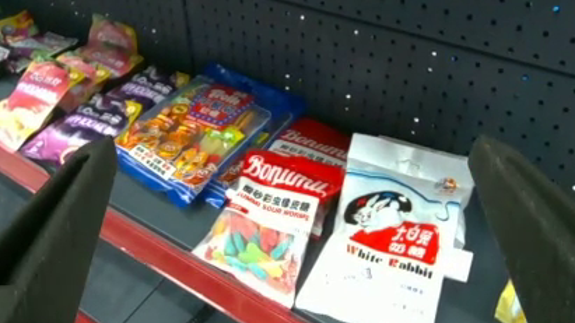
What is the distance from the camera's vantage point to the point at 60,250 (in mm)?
88

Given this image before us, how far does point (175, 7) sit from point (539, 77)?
506 mm

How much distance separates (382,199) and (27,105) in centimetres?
53.9

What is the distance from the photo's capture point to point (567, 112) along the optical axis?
1.698ft

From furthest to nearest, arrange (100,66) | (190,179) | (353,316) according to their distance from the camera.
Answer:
(100,66) → (190,179) → (353,316)

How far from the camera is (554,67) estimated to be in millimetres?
494

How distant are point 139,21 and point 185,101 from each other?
0.212 meters

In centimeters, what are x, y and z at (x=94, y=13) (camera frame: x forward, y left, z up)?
(82.3, 35.1, 26.9)

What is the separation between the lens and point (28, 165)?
0.621 metres

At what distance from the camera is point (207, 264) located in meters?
0.513

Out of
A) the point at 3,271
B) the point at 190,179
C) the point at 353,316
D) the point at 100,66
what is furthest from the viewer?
the point at 100,66

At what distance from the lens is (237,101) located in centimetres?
66.7

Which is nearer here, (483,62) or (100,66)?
(483,62)

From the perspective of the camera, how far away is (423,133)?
62.6cm

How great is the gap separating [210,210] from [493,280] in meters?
0.324

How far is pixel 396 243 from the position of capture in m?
0.488

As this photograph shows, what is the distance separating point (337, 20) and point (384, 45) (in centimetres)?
6.5

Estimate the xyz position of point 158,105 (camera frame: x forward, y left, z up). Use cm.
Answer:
(66.2, 18.6, 8.0)

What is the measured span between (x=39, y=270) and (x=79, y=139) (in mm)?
602

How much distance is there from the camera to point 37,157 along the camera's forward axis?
61.7 cm

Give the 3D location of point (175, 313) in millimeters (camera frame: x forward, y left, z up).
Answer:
(890, 219, -302)

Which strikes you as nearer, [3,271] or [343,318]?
[3,271]

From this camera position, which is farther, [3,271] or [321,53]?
[321,53]
